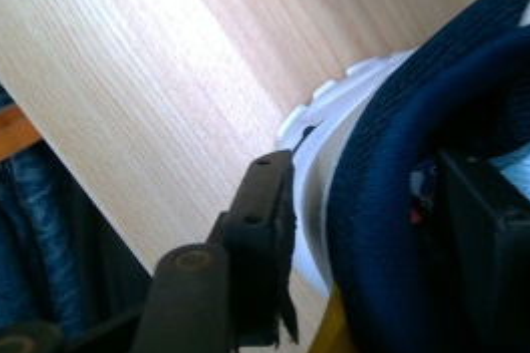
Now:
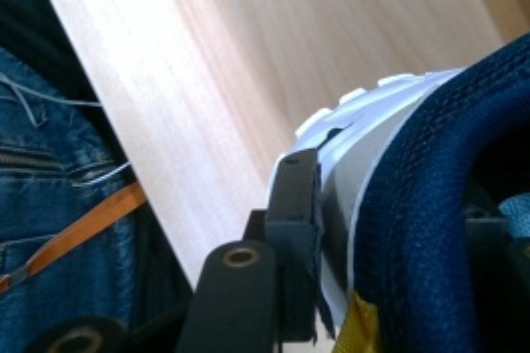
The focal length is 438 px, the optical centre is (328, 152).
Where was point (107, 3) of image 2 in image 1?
out of view
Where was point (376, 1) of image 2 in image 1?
out of view
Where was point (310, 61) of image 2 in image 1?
out of view
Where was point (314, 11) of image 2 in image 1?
out of view
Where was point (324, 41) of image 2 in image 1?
out of view
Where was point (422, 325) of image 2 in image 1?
on the gripper
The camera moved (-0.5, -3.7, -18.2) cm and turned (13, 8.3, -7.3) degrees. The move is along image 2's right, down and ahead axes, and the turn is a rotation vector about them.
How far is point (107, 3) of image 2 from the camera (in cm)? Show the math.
Match in image 1: out of view, so can't triangulate
Estimated depth ≈ 33.1 cm
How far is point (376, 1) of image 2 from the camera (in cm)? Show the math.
Match in image 1: out of view, so can't triangulate
Estimated depth ≈ 34.8 cm
